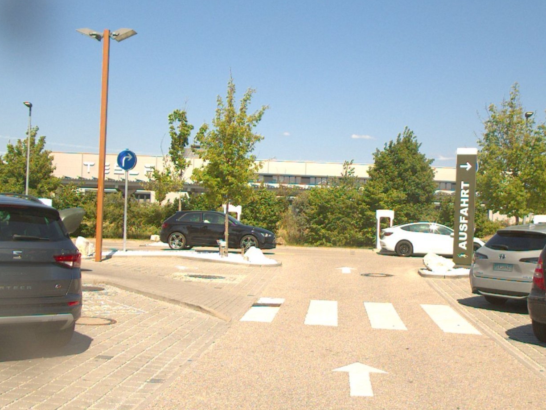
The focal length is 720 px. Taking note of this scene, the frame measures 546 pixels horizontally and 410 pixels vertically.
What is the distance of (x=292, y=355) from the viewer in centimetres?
804

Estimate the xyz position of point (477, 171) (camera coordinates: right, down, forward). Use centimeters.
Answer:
(574, -89, 2016)

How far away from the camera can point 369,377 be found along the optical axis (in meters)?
6.91

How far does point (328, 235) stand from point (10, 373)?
95.6 ft

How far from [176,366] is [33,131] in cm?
3615

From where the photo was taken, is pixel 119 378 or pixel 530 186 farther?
pixel 530 186

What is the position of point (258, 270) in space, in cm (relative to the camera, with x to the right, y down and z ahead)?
(-37, 159, 1852)

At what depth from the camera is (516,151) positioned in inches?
771

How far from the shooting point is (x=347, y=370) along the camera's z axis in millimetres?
7218

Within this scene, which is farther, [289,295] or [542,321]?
[289,295]

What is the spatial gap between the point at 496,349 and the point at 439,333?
3.79 feet

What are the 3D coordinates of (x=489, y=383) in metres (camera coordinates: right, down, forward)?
(2.05, 1.60, 6.76)

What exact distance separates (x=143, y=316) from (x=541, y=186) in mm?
13144

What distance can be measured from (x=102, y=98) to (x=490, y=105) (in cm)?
1071

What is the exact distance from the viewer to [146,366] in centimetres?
745

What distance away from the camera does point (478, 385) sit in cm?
666

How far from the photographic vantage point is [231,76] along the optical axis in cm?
2169

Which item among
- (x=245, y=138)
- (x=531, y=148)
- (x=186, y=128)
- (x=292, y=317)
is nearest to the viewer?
(x=292, y=317)

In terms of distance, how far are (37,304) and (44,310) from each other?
0.15 m

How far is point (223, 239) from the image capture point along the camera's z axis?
22.3 m

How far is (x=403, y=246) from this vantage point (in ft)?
99.2

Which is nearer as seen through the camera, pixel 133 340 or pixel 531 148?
pixel 133 340

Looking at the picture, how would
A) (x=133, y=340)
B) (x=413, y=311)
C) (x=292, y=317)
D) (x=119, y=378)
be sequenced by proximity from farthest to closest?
(x=413, y=311)
(x=292, y=317)
(x=133, y=340)
(x=119, y=378)
